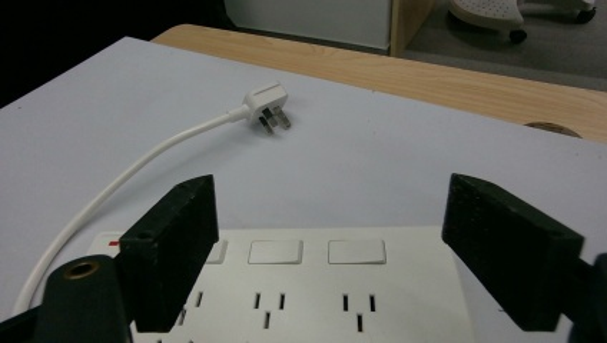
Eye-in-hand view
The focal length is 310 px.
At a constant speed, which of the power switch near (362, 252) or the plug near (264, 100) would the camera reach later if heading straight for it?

the plug

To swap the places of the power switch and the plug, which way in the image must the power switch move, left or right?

left

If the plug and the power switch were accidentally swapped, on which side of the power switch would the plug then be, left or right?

right

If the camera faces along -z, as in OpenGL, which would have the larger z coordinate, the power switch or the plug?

the power switch

